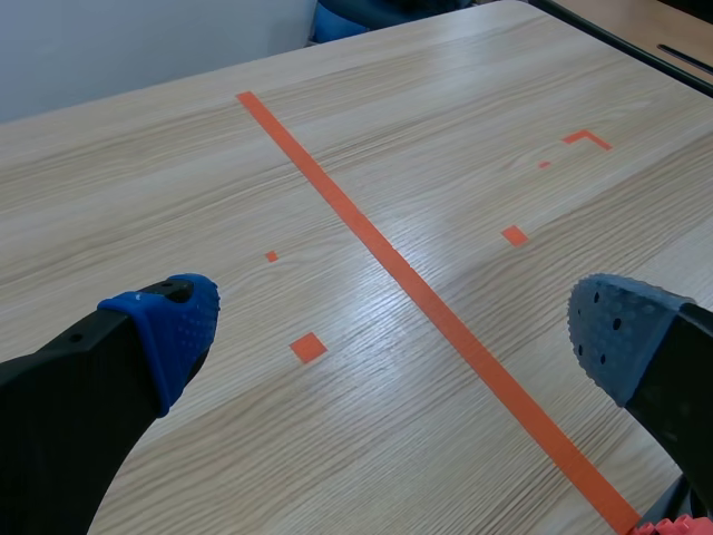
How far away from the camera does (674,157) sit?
49.3 centimetres

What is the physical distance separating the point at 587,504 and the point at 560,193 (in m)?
0.29

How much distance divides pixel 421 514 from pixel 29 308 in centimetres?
30.6

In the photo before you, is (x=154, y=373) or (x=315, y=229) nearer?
(x=154, y=373)

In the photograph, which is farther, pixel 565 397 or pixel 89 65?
pixel 89 65

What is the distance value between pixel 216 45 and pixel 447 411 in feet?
4.16

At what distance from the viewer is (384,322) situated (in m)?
0.33

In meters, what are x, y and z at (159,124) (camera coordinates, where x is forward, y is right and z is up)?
(0.456, -0.210, 0.160)

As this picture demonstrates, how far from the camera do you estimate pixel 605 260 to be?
38.8 cm

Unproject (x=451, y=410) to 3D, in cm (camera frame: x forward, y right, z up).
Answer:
(29.3, 6.1, -9.0)

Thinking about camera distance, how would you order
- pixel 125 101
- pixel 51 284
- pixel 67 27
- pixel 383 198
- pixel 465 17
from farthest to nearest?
1. pixel 67 27
2. pixel 465 17
3. pixel 125 101
4. pixel 383 198
5. pixel 51 284

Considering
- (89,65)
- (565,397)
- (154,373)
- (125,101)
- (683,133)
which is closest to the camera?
(154,373)

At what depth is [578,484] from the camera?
0.27 m

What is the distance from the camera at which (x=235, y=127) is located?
46.3 centimetres

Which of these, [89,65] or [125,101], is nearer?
[125,101]

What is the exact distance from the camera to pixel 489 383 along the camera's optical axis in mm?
306

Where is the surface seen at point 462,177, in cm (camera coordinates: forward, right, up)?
(44.0, 10.3, 9.9)

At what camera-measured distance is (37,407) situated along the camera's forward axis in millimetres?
64

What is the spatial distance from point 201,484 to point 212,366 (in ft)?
0.25

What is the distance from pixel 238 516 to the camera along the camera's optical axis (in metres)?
0.24

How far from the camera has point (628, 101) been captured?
1.835 feet

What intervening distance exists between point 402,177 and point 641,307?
0.36 metres

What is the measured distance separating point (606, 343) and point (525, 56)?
0.64m
